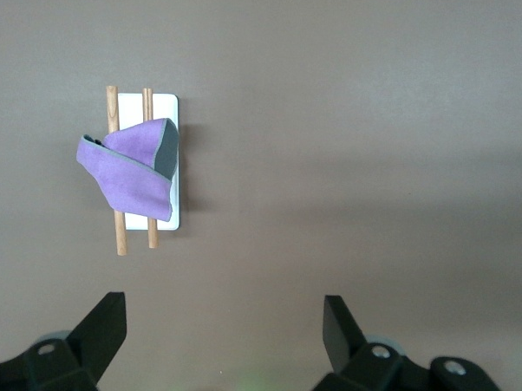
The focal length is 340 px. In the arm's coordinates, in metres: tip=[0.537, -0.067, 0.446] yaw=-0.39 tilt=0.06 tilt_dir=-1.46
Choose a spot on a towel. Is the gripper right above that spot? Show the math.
Towel: at (133, 165)
Where the gripper would land: (234, 185)
Offset right in the image: about -0.137 m
Offset up in the image: about 0.051 m
Image right, in the arm's axes = (cos(yaw), sin(yaw)) = (cos(-0.39), sin(-0.39)) = (0.925, -0.380)
Image up, in the arm's axes = (-sin(yaw), cos(yaw)) = (0.380, 0.925)
Move = offset right * image right + offset up * image up = -0.137 * (0.925, -0.380) + 0.051 * (0.380, 0.925) = (-0.107, 0.099) m
New position = tip + move = (0.537, -0.067) + (-0.107, 0.099) = (0.430, 0.032) m
Distance to move = sqrt((-0.107)^2 + 0.099^2) = 0.146 m
Lined up (within 0.02 m)? 0.146 >= 0.02, so no
